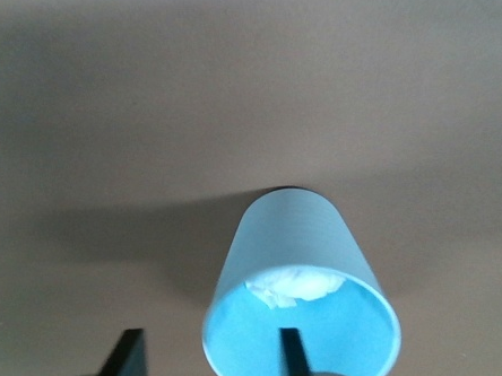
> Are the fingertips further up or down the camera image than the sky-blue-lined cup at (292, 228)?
Down
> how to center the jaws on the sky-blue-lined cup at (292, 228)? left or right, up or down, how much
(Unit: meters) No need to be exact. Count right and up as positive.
0.03, 0.04
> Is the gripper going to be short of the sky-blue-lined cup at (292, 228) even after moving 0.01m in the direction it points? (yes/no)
Yes
